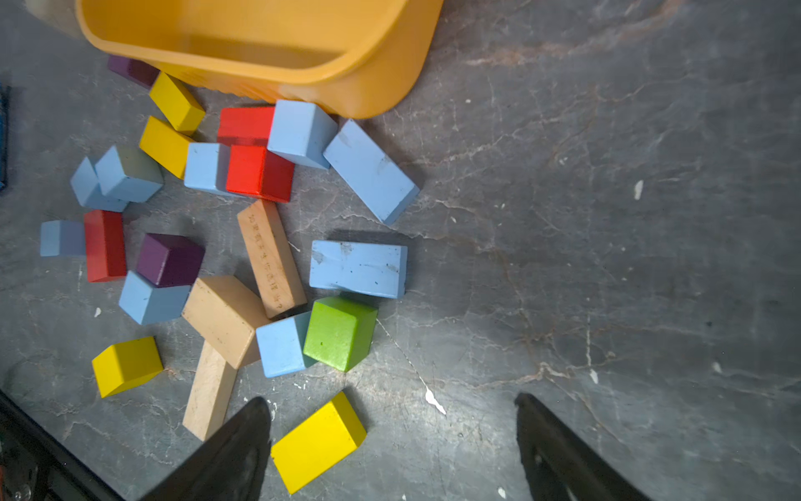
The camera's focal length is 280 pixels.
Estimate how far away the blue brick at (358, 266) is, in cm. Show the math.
Real size ~ 2.8 cm
Endpoints: (356, 291), (360, 243)
Size in the image = sqrt((360 - 356)**2 + (291 - 243)**2) = 48 px
Depth = focal length * real size / size in the image = 280 * 2.8 / 48 = 16.3 cm
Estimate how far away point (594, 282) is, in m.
0.143
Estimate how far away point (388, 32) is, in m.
0.116
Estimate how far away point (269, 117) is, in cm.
19.4
